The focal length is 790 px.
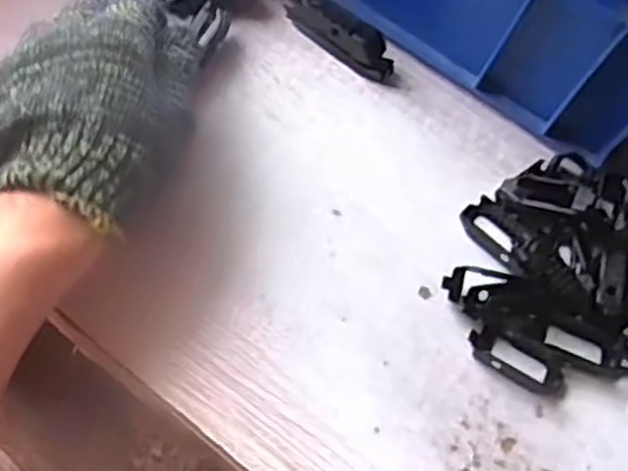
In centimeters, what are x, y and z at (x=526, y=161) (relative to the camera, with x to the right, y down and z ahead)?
(12.5, -4.4, 48.8)

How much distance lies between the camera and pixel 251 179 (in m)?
0.441

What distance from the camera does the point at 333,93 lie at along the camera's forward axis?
1.590 ft

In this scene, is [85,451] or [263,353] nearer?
[263,353]

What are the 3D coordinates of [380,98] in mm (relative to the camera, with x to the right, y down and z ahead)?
(40, -83, 492)

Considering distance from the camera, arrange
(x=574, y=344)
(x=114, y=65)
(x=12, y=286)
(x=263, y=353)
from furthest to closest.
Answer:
(x=574, y=344) > (x=263, y=353) > (x=114, y=65) > (x=12, y=286)

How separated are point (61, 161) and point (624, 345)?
0.983ft

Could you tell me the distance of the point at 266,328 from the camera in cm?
40.7

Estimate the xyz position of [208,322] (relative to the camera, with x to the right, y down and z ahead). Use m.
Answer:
(-0.054, 0.045, 0.399)

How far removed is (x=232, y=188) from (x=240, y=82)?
2.88 inches

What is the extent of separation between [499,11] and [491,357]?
18.8 cm

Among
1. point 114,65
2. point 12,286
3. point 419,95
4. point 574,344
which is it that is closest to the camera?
point 12,286

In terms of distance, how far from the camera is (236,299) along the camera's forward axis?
1.344 feet

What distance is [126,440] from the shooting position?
1.065 m

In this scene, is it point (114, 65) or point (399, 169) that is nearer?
point (114, 65)

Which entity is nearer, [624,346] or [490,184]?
[624,346]

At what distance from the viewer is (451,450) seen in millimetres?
397

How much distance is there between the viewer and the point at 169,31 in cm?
41.0

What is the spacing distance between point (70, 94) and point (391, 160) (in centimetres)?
19.5

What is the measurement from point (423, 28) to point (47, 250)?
0.903 ft

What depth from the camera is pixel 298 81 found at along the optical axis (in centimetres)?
48.2

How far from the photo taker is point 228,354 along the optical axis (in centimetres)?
39.4

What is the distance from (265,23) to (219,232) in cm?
15.7
